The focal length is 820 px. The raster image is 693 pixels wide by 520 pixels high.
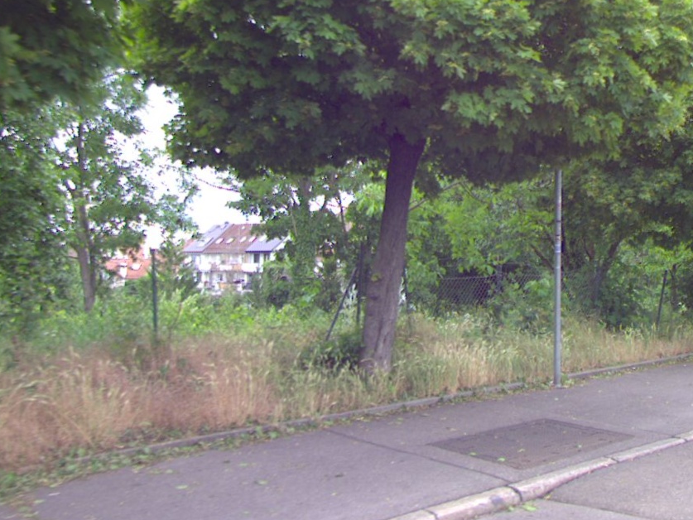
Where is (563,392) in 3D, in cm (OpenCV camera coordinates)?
(241, 142, 913)

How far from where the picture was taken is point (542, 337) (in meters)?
10.9

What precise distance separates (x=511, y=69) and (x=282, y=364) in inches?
149

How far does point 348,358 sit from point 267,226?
56.1 feet

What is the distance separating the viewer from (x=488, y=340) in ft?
33.2

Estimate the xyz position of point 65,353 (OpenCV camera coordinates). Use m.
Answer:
(-2.34, 0.75, 6.90)

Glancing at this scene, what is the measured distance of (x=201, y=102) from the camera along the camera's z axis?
729cm

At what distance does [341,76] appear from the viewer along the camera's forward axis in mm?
6834

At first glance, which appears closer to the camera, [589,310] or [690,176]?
[690,176]

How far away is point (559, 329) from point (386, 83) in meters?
6.09

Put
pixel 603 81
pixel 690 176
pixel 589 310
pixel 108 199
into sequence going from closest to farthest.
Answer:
1. pixel 603 81
2. pixel 690 176
3. pixel 589 310
4. pixel 108 199

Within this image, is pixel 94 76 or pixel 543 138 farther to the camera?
pixel 543 138

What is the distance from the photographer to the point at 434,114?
281 inches

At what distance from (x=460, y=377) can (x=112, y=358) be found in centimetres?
388

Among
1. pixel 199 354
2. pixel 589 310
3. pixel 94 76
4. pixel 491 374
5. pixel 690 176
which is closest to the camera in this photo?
pixel 94 76

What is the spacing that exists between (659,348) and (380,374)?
5662 millimetres

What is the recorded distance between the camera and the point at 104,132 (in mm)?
20360

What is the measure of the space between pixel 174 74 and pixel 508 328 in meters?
5.59

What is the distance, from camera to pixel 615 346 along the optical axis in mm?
11333

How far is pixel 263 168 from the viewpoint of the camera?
30.1 feet

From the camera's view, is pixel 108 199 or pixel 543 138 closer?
pixel 543 138

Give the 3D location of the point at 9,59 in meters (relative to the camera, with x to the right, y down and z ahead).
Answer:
(-1.72, -0.99, 4.20)

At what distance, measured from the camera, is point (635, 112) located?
7376 millimetres
